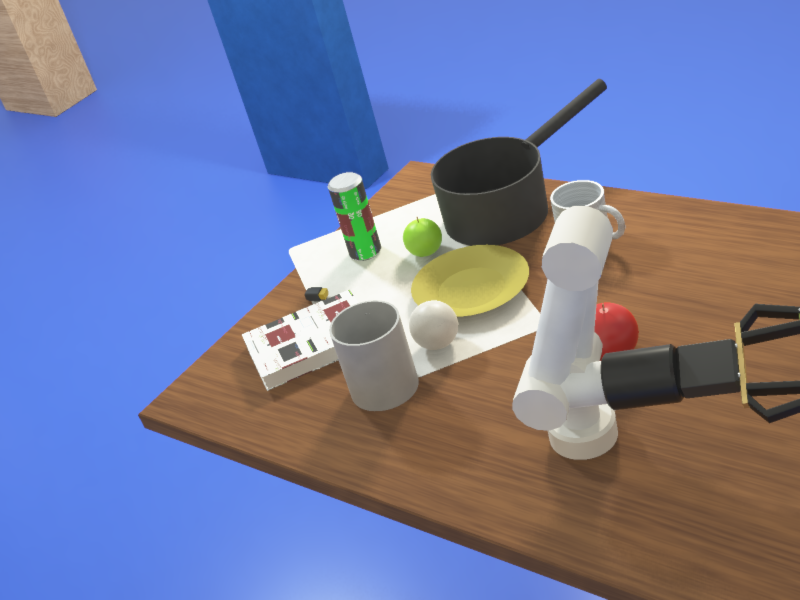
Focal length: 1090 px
Q: Estimate how far the plug located at (316,293) lies from the spot at (163,526) in the physical scene. Round it. Reply in plain English.
A: Estimated: 0.9 m.
Q: Estimate how far the can located at (354,216) lies from the book located at (296,341) in the physical scene. Round it. Reply in plain English.
A: Estimated: 0.2 m.
Q: Estimate how far the spot at (587,429) lies from the spot at (394,319) in the physical scene. Round it. Reply in plain English.
A: Estimated: 0.3 m.
Q: Estimate how far the spot at (426,272) lies from the ball located at (433,325) in the physical scene. Round it. Reply in plain English.
A: Estimated: 0.2 m.
Q: Estimate how far the spot at (540,203) lies from the spot at (652,145) in the physical scene. Round it. Reply in plain English.
A: Estimated: 1.5 m.
